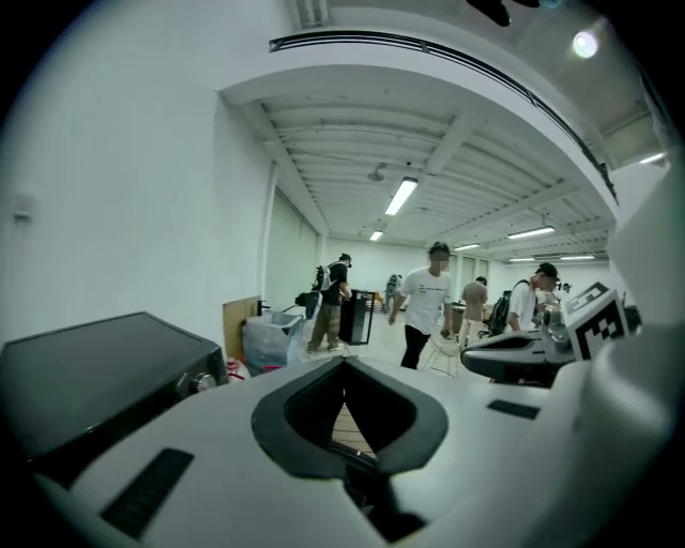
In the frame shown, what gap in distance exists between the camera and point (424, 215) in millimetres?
3404

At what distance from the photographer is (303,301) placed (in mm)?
4098

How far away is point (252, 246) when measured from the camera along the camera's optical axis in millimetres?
1627

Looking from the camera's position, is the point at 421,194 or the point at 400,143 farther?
the point at 421,194

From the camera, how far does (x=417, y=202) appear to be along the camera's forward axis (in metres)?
2.898

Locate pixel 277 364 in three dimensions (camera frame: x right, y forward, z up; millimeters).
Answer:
(-611, 1387, -851)

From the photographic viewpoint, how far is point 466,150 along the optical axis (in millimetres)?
1305

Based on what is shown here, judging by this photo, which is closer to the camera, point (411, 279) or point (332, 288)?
point (411, 279)

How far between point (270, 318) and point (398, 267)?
385.8cm

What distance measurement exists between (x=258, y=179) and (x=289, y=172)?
748 mm

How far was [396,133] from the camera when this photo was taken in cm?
134.2

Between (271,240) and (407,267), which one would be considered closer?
(271,240)

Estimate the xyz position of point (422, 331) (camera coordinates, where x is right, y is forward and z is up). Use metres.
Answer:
(0.842, 1.537, -0.576)

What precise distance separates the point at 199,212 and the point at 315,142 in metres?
1.566

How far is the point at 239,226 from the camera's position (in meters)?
1.364

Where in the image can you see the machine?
(97,376)

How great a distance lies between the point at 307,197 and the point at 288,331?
271.2 cm

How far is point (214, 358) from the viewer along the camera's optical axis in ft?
1.045
